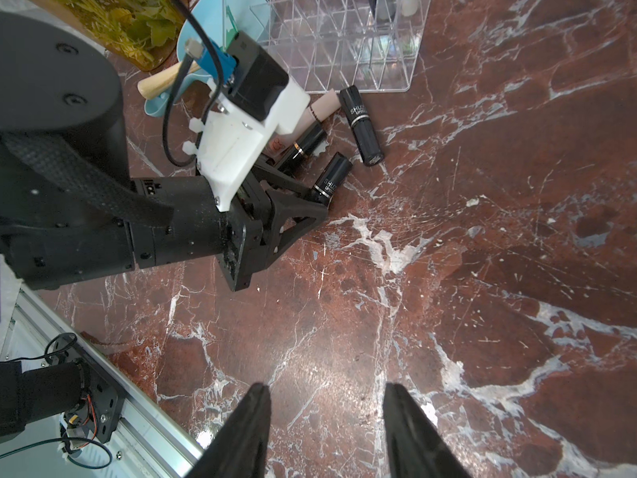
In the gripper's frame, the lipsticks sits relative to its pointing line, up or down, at 66 millimeters up.
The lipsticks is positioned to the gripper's right.
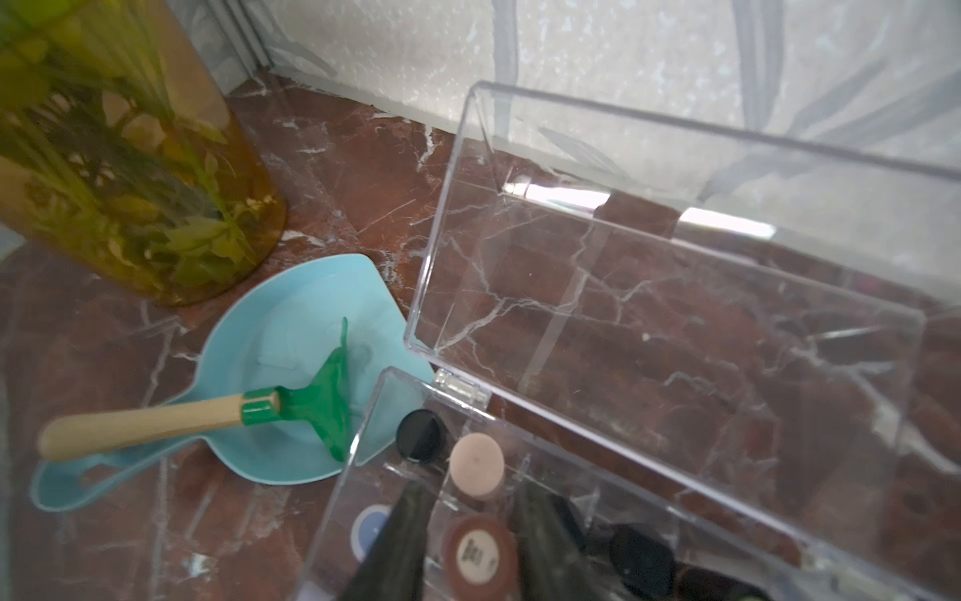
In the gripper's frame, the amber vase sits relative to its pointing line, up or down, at 70 millimeters up.
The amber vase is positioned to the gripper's left.
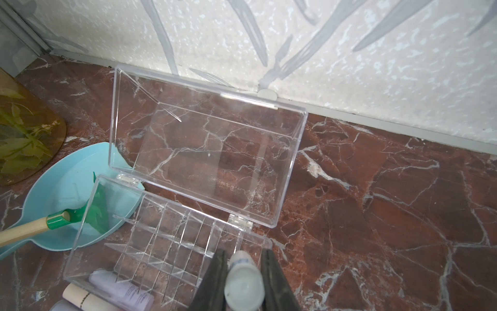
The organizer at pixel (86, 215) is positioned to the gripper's left.
